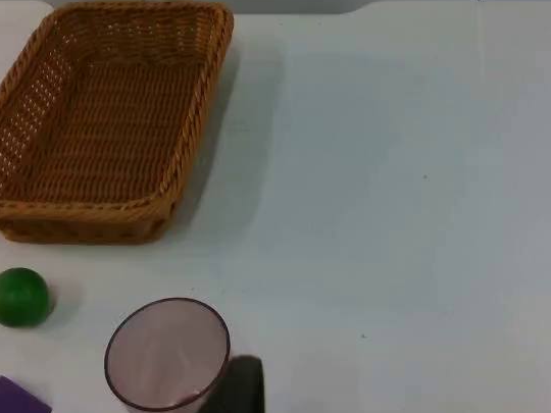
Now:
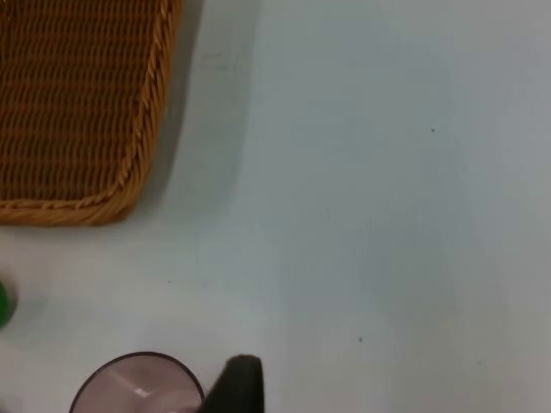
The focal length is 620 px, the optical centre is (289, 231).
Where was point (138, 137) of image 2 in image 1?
[177, 159]
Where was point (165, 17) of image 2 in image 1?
[205, 79]
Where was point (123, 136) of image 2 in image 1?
[161, 175]
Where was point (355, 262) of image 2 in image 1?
[360, 274]
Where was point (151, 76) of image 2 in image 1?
[190, 120]
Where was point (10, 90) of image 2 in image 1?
[66, 142]
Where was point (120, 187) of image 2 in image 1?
[160, 194]
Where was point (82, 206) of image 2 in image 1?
[127, 208]
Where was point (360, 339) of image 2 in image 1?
[365, 335]
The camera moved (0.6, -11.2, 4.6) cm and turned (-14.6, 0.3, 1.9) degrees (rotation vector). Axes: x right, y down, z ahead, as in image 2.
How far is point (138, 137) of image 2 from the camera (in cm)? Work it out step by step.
Match in image 1: (177, 159)
Lens distortion: small
With the camera's turn undone = (177, 159) rotated by (14.6, -0.3, -1.9) degrees = (161, -6)
Parallax in y = -6 − 137 = -143 px
Pixels from centre = -6 − 231 = -237 px
Depth = (focal length × move down − pixels from centre × move ahead) ÷ parallax = (620 × (-11.2) − (-237) × 4.6) ÷ (-143) = (-6944 − (-1090.2)) ÷ (-143) = -5853.8 ÷ (-143) = 40.9 cm
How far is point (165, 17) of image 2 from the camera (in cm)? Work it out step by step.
Match in image 1: (205, 79)
Lens distortion: small
With the camera's turn undone = (205, 79) rotated by (14.6, -0.3, -1.9) degrees = (184, -101)
Parallax in y = -101 − 17 = -118 px
Pixels from centre = -101 − 231 = -332 px
Depth = (focal length × move down − pixels from centre × move ahead) ÷ parallax = (620 × (-11.2) − (-332) × 4.6) ÷ (-118) = (-6944 − (-1527.2)) ÷ (-118) = -5416.8 ÷ (-118) = 45.9 cm
